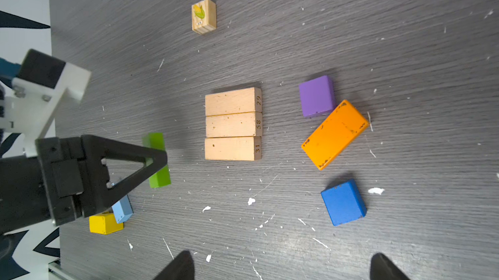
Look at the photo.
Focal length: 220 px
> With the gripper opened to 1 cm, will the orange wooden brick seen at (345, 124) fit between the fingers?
no
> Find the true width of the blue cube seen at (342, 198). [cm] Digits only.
3.1
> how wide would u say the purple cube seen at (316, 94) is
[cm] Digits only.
3.1
